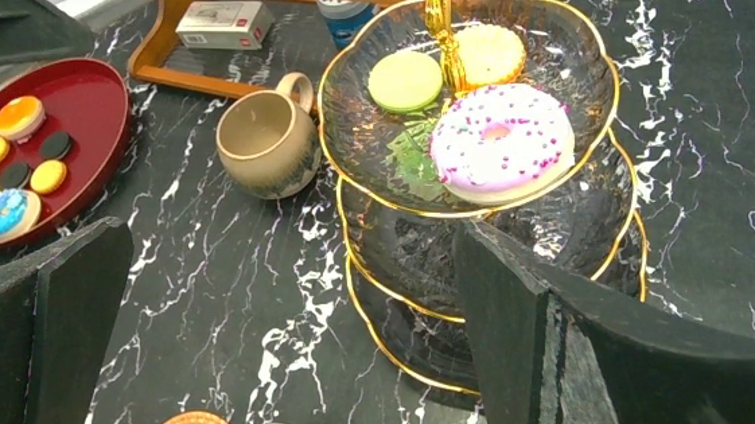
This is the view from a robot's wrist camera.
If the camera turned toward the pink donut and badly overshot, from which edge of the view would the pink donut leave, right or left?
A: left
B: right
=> A
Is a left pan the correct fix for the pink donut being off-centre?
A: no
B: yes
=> A
